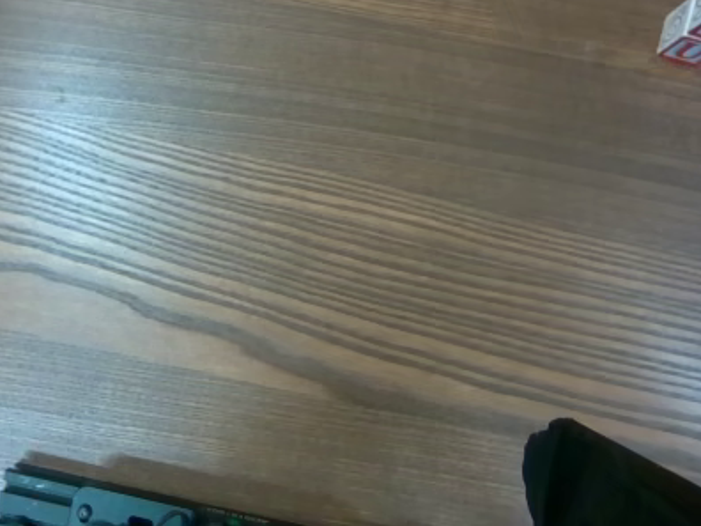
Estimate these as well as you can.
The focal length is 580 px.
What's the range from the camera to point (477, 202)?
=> 0.412m.
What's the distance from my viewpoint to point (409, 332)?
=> 0.400m.
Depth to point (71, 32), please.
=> 0.389m.
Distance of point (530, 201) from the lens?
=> 0.416m.
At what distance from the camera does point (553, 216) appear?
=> 0.417m.
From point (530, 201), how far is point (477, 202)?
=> 0.037m.
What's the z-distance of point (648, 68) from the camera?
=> 0.434m.
